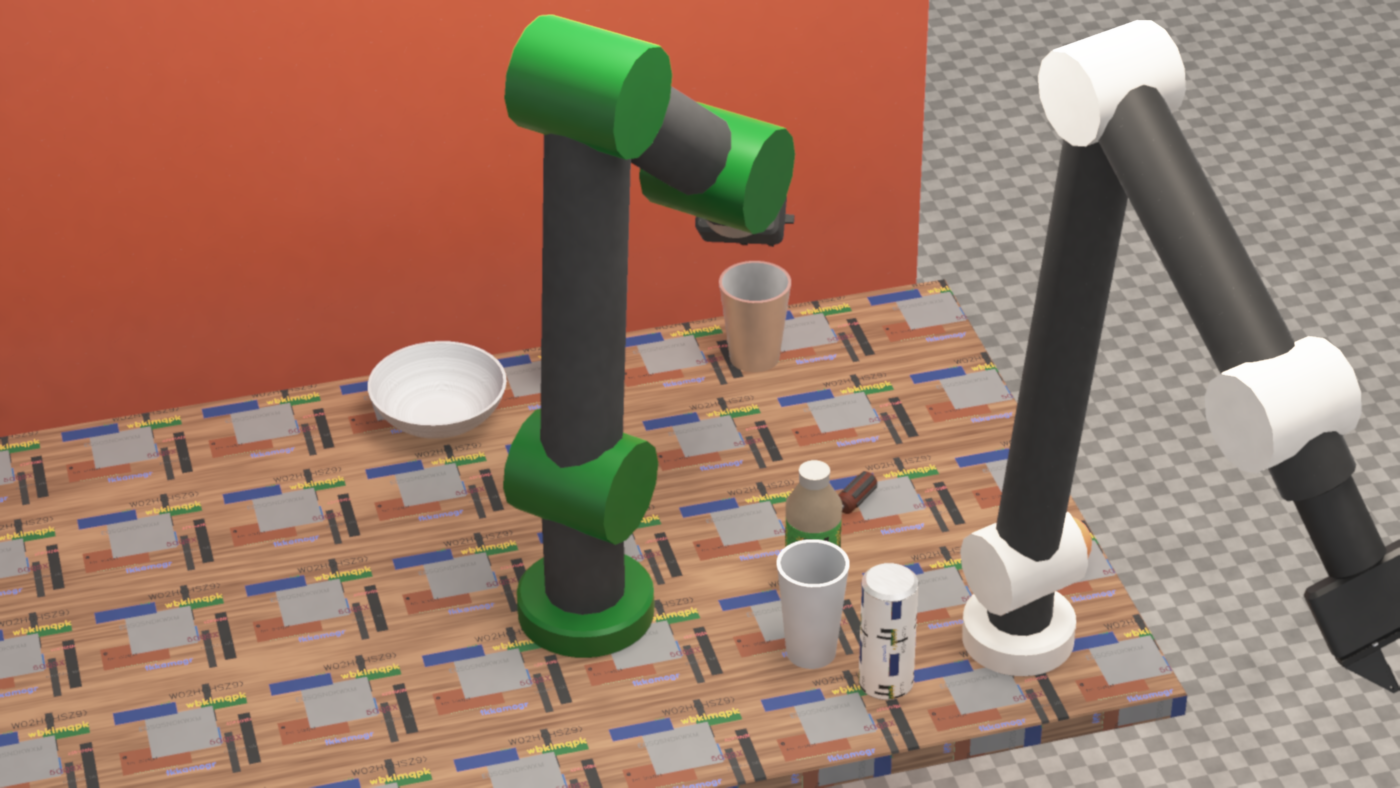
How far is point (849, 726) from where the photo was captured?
9.765 ft

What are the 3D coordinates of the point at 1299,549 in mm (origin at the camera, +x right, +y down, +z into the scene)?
(842, 218, 4400)

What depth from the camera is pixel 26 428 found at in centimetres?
348.9

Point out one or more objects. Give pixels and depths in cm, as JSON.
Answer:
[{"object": "can", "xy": [888, 631], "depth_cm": 294.6}, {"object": "screwdriver", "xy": [857, 491], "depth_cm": 322.0}]

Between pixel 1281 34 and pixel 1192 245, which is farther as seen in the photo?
pixel 1281 34

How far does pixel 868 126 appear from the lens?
139.92 inches

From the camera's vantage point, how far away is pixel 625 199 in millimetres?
2812

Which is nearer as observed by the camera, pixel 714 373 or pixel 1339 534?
pixel 1339 534

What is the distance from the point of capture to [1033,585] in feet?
9.73

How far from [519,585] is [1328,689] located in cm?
149.7

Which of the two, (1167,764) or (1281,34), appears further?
(1281,34)

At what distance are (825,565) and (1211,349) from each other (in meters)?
0.63

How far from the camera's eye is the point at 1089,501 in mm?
4486

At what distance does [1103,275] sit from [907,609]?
0.40 metres

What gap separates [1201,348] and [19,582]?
7.193 feet

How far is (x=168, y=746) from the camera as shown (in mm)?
2960

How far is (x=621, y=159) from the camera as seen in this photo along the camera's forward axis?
2.78 metres

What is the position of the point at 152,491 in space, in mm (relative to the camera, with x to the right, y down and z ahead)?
(-570, 101, 3262)
